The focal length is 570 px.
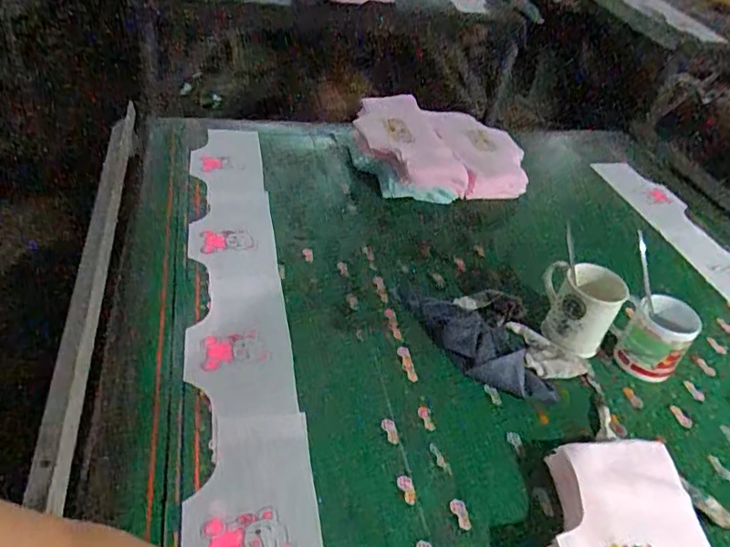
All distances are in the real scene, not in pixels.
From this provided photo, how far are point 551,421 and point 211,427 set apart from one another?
0.421 metres

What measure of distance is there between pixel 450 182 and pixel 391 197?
11.8 centimetres

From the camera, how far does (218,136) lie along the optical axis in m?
1.145

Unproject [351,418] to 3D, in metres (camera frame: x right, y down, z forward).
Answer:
(-0.016, 0.180, 0.705)

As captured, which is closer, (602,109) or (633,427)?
(633,427)

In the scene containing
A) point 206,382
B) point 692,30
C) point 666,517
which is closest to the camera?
point 666,517

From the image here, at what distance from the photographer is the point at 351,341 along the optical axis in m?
0.800

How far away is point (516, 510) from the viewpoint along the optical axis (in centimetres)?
62.0

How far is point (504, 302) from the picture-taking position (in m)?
0.885

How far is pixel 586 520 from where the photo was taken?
59.2cm

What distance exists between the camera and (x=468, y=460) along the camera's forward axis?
0.671m

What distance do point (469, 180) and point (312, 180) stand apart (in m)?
0.344

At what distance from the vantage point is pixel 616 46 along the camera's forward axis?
219.3cm

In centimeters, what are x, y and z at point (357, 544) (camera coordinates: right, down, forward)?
(-0.8, 28.0, 58.6)

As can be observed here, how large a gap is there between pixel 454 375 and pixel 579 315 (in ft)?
0.645

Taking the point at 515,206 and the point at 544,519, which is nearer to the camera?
the point at 544,519

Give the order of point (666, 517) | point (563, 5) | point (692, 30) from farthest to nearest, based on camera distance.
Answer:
point (563, 5), point (692, 30), point (666, 517)

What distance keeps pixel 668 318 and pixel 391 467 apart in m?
0.444

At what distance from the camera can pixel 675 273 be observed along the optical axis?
99.0cm

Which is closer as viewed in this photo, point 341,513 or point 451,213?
point 341,513

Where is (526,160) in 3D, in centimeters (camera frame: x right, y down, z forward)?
(34.5, -24.1, 121.7)

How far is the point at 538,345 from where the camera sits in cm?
82.0

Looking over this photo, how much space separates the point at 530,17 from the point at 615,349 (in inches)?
66.31
